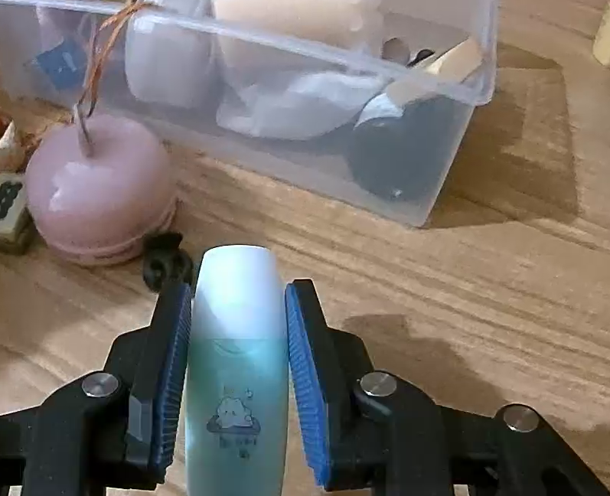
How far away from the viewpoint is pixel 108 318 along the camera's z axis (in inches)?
6.50

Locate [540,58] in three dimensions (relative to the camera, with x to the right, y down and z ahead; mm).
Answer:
(183, -133, 305)

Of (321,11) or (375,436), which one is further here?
(321,11)

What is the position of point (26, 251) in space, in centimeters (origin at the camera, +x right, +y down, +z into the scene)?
(-11.8, 0.5, 17.8)

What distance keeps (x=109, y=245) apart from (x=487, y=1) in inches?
8.18

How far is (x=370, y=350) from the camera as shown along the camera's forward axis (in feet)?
0.546

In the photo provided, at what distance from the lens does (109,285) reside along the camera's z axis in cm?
17.3

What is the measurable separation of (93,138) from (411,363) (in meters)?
0.144

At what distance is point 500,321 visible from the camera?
0.176 metres

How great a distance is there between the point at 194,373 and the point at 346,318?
0.080 meters

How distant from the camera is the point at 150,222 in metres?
0.173

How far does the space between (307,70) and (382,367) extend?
4.21 inches

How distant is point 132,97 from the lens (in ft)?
0.685

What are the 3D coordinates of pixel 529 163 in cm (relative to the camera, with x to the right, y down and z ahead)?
(12.2, -4.1, 23.3)

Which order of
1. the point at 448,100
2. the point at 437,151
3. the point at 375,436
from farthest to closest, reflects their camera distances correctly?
the point at 437,151 → the point at 448,100 → the point at 375,436

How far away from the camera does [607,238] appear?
0.668 feet

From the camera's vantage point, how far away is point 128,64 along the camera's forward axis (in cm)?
19.0

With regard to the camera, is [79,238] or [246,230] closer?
[79,238]

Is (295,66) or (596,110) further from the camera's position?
(596,110)

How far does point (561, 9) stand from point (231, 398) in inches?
16.05

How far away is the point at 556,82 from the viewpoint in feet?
0.937

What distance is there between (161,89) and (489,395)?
0.185m

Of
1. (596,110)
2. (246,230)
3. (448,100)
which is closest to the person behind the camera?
(448,100)
